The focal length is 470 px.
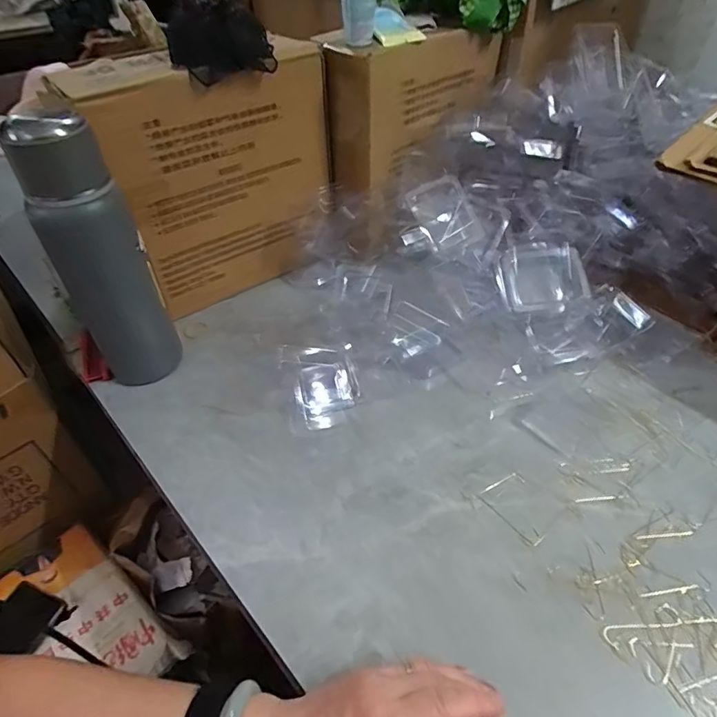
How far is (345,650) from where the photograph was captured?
34.6cm

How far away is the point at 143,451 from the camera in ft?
1.569

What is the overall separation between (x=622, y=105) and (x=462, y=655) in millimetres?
638

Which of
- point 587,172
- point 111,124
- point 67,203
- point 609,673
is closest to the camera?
point 609,673

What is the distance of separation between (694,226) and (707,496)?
374 mm

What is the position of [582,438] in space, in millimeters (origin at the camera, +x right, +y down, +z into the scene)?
(231, 83, 485)

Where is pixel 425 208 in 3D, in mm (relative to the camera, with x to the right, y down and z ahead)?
(89, -199, 622)

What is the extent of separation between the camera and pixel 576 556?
39.5 cm

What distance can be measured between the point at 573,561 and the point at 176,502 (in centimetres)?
35.2

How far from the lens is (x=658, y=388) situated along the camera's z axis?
21.00 inches

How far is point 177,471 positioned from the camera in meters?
0.458

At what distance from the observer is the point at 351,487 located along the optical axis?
17.60 inches

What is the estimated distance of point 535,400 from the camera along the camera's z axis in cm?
52.0

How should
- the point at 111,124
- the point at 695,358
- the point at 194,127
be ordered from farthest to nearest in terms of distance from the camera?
the point at 695,358
the point at 194,127
the point at 111,124

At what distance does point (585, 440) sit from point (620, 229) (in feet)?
1.094

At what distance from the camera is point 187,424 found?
503 millimetres

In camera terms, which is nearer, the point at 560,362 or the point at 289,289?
the point at 560,362

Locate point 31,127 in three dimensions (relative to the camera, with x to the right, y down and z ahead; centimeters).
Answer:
(-25.7, -18.1, 36.8)

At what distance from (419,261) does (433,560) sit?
15.63 inches

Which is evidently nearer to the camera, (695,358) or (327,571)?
(327,571)

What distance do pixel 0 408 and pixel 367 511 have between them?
0.458 meters

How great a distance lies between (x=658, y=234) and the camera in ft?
2.093

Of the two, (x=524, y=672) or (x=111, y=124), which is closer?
(x=524, y=672)
